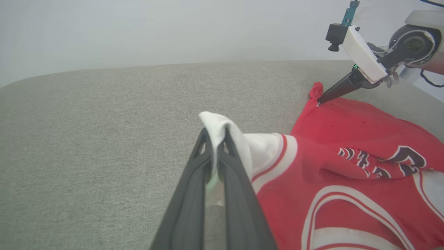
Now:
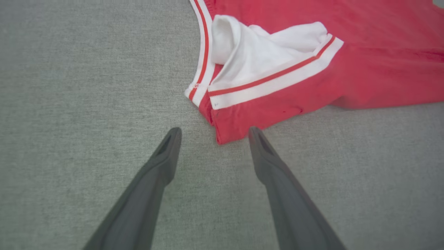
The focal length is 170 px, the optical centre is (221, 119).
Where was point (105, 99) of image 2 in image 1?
[96, 197]
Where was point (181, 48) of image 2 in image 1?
[156, 149]
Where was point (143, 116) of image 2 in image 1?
[124, 207]
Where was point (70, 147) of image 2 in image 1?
[65, 240]
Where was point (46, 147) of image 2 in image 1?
[46, 242]
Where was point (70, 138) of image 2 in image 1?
[66, 232]
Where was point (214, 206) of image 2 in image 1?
out of view
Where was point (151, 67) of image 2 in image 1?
[133, 167]
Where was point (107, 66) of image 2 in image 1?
[100, 170]
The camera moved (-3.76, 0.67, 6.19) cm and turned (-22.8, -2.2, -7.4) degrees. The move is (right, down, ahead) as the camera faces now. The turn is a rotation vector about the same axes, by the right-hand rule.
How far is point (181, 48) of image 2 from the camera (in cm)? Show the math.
Match in image 1: (156, 149)
Lens distortion: small
Without the rotation = (156, 149) rotated by (22.8, 2.2, 7.4) degrees = (163, 72)
Shift in y = 72 - 48 = 24 px
Pixels from centre = 72 - 119 = -47 px
Depth = (focal length * move down - pixels from centre * move ahead) / shift = (170 * 0.67 - (-47) * 6.19) / 24 = (113.9 - (-290.93)) / 24 = 404.83 / 24 = 16.9 cm
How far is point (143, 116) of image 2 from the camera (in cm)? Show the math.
Match in image 1: (124, 207)
Lens distortion: small
Without the rotation = (124, 207) rotated by (22.8, 2.2, 7.4) degrees = (136, 121)
Shift in x = 136 - 143 = -7 px, too small to triangulate
Depth ≈ 13.6 cm
